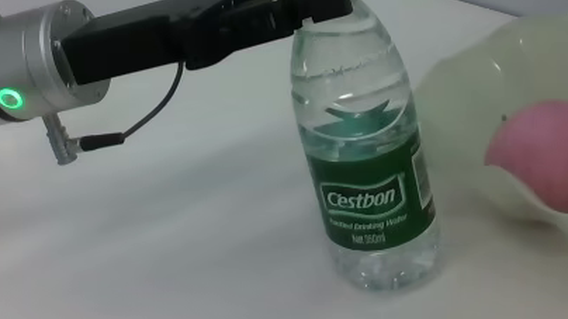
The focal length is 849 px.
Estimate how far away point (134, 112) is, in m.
0.747
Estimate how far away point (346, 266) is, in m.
0.442
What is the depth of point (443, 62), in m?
0.531
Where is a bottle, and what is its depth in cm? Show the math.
Pixel: (363, 159)
Opposite edges: (305, 148), (419, 122)
Apparent size = √((419 − 305)² + (148 − 122)²) = 117 px
Real size ≈ 5.6 cm
Distance from the camera = focal length × real size ÷ apparent size = 849 × 5.6 ÷ 117 = 40.6 cm
